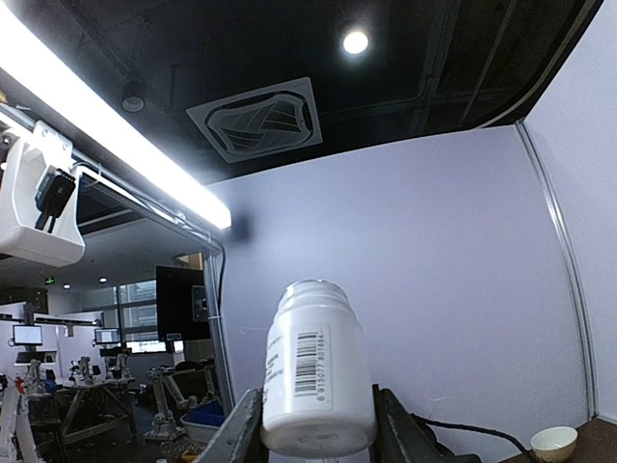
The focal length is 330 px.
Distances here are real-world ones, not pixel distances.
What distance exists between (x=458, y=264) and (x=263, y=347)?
1.828 feet

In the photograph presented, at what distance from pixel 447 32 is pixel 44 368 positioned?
4.930 meters

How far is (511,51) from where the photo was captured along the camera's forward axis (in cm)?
252.5

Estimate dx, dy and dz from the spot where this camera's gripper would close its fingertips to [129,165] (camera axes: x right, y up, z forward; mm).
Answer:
(-291, 155, 362)

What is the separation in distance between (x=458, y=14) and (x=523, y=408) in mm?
2821

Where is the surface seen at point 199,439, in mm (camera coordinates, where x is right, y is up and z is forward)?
(-387, -712, 906)

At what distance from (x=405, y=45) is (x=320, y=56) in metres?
0.758

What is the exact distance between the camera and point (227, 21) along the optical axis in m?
2.116

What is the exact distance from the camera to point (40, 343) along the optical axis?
7.723ft

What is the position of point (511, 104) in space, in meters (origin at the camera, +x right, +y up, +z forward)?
(2.194, 1.377, 2.985)

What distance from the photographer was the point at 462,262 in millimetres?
803

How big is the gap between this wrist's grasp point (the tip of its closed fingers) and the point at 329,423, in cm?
2.6

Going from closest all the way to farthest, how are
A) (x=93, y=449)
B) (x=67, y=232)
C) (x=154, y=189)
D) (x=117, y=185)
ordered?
(x=67, y=232), (x=117, y=185), (x=154, y=189), (x=93, y=449)

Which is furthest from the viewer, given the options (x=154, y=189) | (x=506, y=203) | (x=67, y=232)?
(x=506, y=203)

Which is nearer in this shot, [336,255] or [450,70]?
[336,255]

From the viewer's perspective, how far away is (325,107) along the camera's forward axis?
319.0cm

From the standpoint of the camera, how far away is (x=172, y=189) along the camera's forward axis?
584 mm

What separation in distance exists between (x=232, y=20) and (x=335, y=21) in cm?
80.7

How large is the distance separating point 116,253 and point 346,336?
4950mm

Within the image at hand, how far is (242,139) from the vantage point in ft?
8.835

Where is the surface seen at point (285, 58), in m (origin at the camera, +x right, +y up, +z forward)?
(-0.234, 1.464, 2.545)

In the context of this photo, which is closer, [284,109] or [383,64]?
[284,109]

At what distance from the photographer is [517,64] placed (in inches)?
105.29

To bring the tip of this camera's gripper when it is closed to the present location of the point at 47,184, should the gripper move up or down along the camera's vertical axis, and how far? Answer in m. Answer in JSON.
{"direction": "up", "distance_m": 0.104}

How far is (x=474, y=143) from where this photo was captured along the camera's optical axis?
88.5 centimetres

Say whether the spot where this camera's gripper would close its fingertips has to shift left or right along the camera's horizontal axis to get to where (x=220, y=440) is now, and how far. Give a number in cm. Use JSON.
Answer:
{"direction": "left", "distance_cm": 2.3}

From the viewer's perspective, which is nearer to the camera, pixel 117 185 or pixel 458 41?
pixel 117 185
